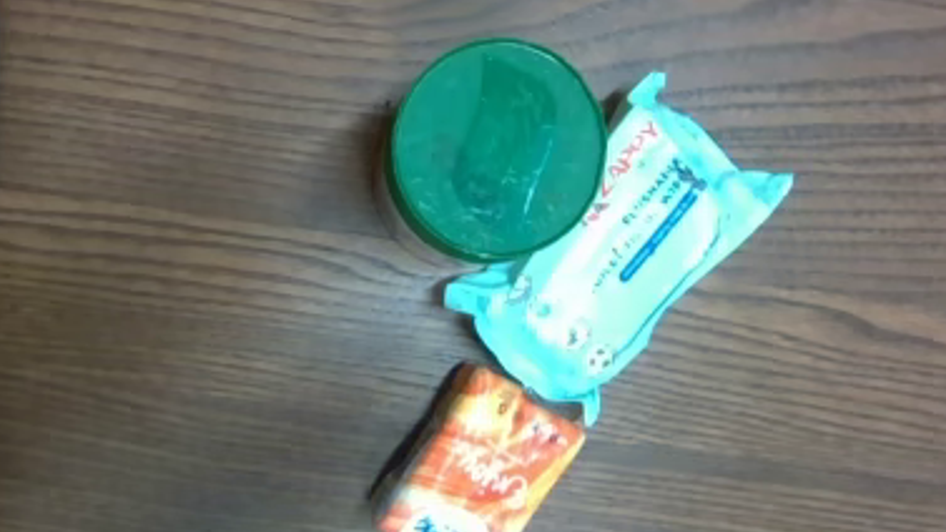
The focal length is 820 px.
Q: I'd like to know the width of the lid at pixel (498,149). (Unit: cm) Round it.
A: 6 centimetres
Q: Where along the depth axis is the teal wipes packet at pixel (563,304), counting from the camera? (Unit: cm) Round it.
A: 31 centimetres
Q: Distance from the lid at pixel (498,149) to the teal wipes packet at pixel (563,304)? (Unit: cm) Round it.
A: 8 centimetres
